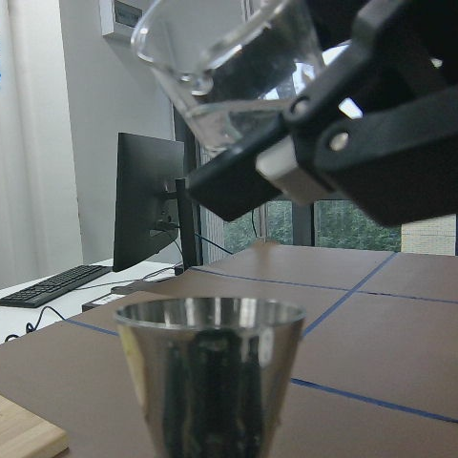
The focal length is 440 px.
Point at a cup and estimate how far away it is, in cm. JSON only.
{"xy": [210, 360], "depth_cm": 19.0}
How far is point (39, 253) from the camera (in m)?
2.666
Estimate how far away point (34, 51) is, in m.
2.466
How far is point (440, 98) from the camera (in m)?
0.096
